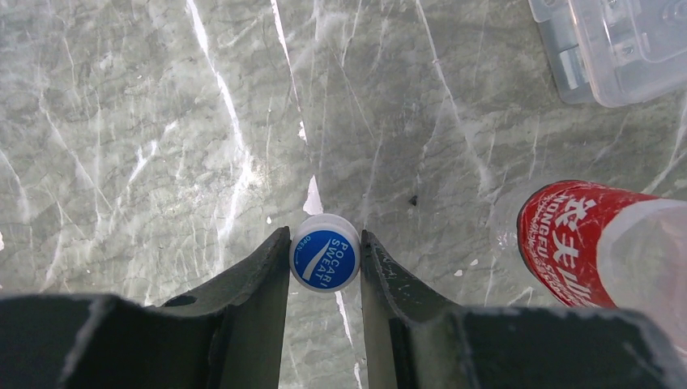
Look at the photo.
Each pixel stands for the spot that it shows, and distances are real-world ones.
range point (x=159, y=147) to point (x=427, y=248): 155 mm.
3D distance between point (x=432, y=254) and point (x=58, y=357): 183 mm.
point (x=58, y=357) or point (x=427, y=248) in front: Point (x=58, y=357).
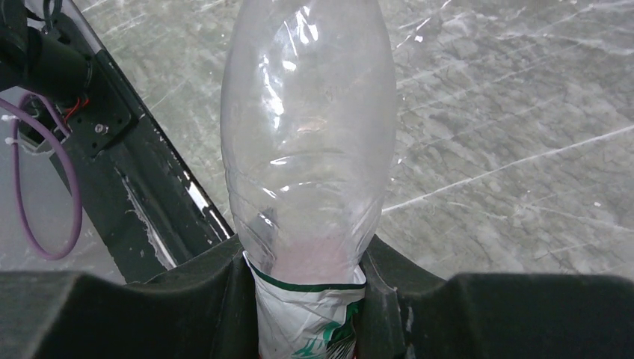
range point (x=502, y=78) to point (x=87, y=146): 437 mm.
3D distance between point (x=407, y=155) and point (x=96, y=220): 335 mm.
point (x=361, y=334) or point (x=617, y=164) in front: Point (x=361, y=334).
